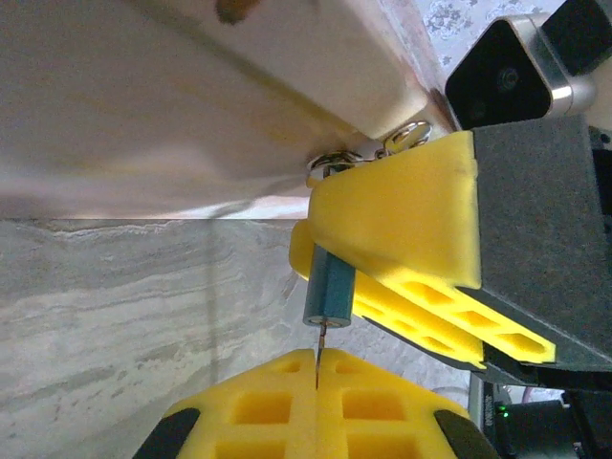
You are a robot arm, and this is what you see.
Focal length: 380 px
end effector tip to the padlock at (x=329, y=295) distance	2.0 cm
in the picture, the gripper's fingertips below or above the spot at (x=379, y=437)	above
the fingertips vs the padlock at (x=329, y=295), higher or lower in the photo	lower
